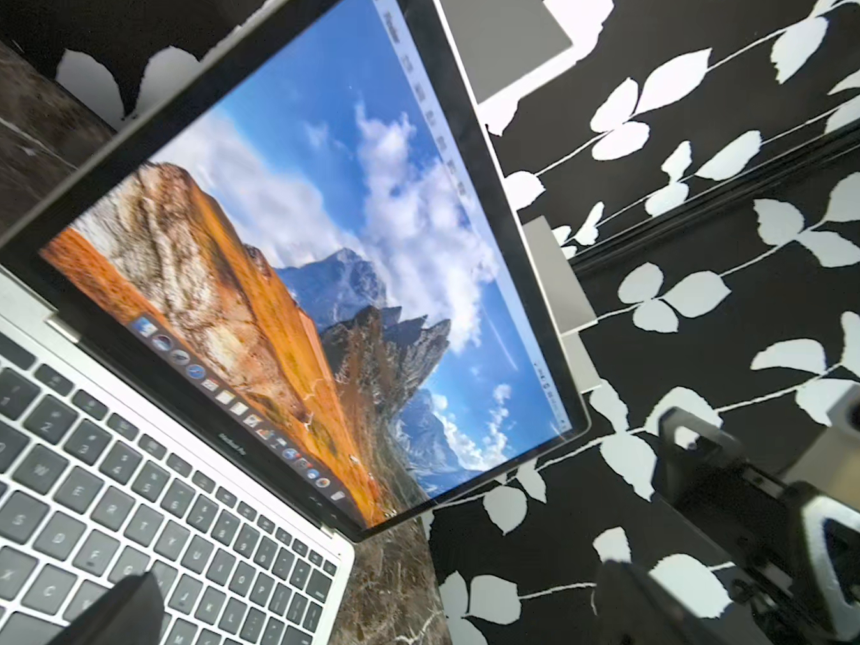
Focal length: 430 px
[request] Is the laptop at <243, 355> at a distance of less than 8 centimetres from the tips of the gripper fingers?
[reply] No.
